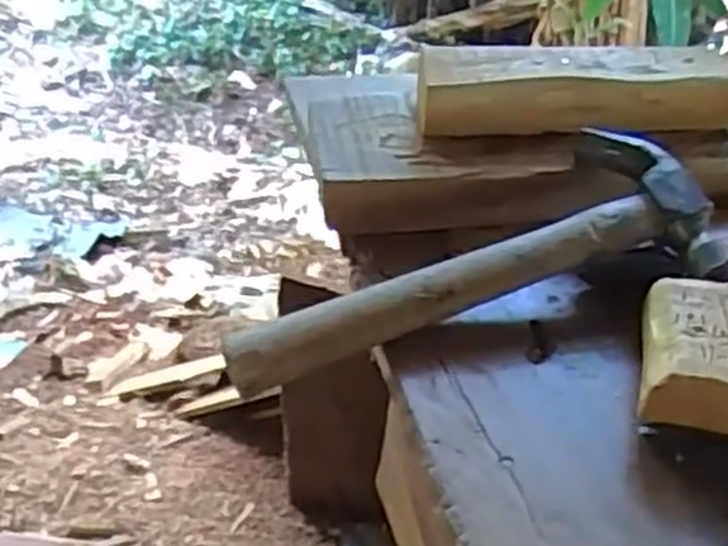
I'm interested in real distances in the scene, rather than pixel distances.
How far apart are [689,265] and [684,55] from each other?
0.188 m

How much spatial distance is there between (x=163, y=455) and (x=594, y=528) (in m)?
1.235

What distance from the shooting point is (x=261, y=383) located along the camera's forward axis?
450 millimetres

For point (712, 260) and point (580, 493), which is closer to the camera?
point (580, 493)

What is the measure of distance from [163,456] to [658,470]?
4.026 feet

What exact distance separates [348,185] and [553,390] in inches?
6.70

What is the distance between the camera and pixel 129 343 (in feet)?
7.929

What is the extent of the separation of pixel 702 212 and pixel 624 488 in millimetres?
177

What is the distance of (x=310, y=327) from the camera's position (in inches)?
17.77

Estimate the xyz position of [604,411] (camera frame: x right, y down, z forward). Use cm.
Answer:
(12.2, 7.0, 43.2)

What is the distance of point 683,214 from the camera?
1.580 feet

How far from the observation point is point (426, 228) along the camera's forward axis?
0.541m

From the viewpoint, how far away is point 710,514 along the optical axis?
391 millimetres

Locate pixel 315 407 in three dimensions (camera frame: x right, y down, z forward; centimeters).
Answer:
(-6.3, 18.3, 121.5)

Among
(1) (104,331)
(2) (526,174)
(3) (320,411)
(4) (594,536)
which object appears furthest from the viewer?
(1) (104,331)

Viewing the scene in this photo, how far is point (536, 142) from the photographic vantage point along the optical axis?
55.7 centimetres

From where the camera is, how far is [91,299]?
8.976 feet

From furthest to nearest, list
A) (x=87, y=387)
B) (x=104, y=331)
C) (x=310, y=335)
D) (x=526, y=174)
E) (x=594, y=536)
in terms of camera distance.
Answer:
(x=104, y=331), (x=87, y=387), (x=526, y=174), (x=310, y=335), (x=594, y=536)

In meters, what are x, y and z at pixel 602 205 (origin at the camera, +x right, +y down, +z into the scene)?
(0.137, -0.039, 0.494)

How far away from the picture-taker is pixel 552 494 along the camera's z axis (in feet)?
1.309

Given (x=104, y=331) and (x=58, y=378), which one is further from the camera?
(x=104, y=331)

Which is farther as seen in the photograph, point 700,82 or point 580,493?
point 700,82

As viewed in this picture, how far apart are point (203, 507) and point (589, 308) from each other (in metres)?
0.993
